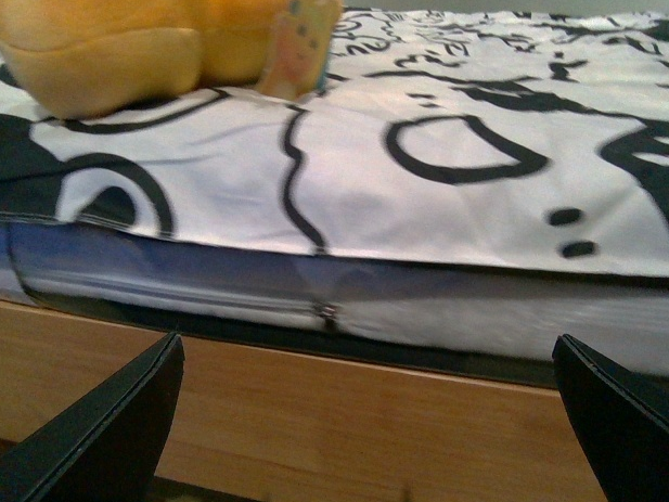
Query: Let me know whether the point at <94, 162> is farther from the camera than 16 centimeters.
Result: Yes
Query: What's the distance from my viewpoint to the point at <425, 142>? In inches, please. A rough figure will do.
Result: 9 inches
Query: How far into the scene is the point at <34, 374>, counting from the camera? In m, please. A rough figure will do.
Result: 0.30 meters
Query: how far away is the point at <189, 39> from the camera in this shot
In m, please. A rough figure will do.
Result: 0.25 meters
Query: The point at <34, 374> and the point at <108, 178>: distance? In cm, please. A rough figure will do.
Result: 18 centimeters
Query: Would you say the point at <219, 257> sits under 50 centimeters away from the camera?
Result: Yes
